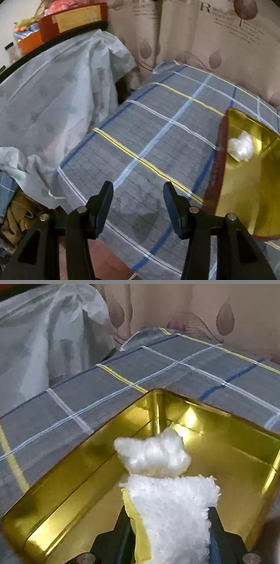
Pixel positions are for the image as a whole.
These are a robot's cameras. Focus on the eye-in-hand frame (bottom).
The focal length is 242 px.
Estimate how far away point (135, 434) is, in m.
0.291
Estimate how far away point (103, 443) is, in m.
0.251
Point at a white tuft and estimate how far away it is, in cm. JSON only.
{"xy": [151, 454], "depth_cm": 23.5}
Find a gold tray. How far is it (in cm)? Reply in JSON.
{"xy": [76, 523], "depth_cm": 21.7}
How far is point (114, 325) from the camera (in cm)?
56.7
